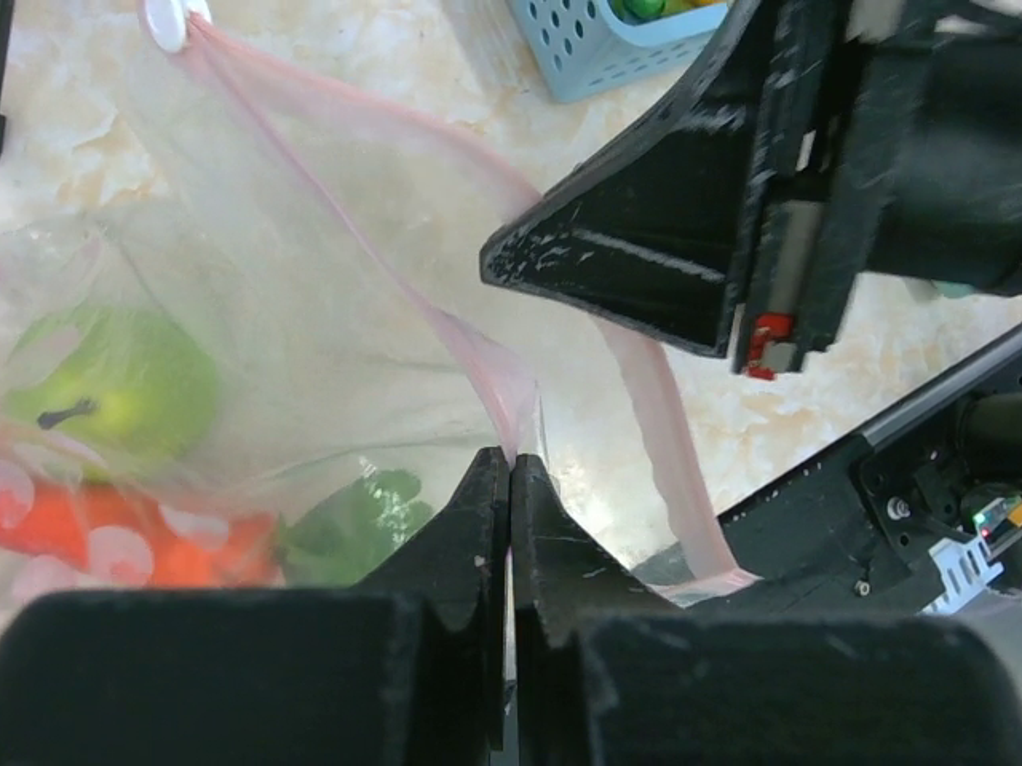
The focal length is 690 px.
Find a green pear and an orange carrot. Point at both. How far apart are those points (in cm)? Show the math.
Green pear: pixel (126, 398), depth ~ 30.9 cm
Orange carrot: pixel (71, 509), depth ~ 29.7 cm
Difference in the image plane ~ 5.2 cm
Depth difference = 30.9 - 29.7 = 1.2 cm
Straight-line distance = sqrt(difference in the image plane**2 + depth difference**2) = sqrt(5.2**2 + 1.2**2) = 5.3 cm
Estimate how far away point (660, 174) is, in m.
0.174
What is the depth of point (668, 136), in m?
0.165
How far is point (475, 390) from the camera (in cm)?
35.7
